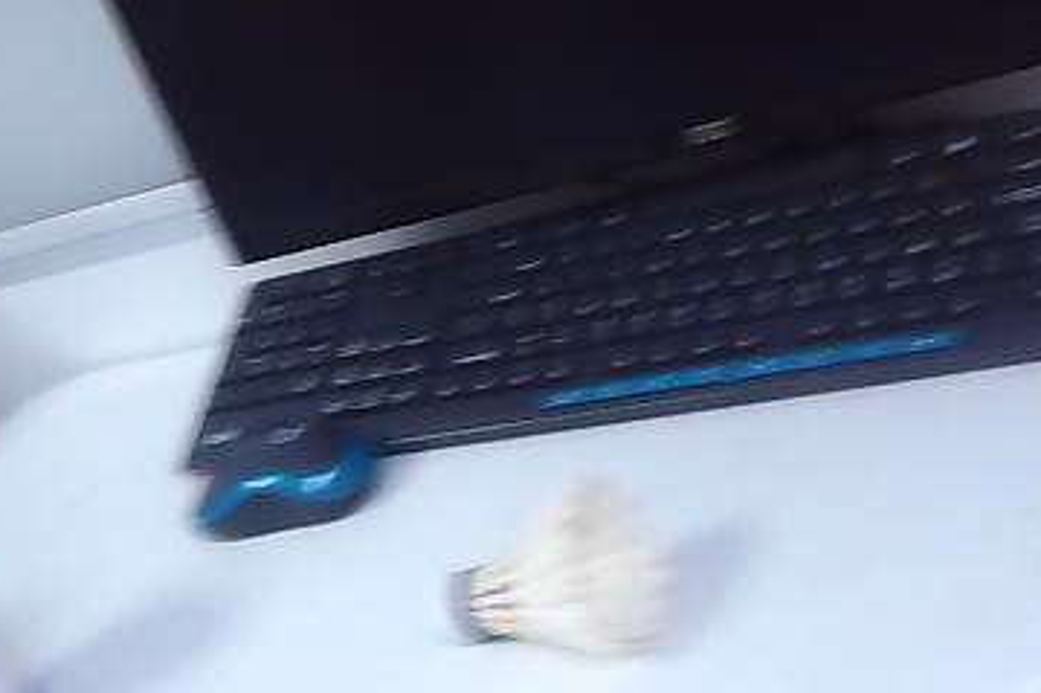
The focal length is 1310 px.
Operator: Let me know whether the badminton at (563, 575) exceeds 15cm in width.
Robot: no
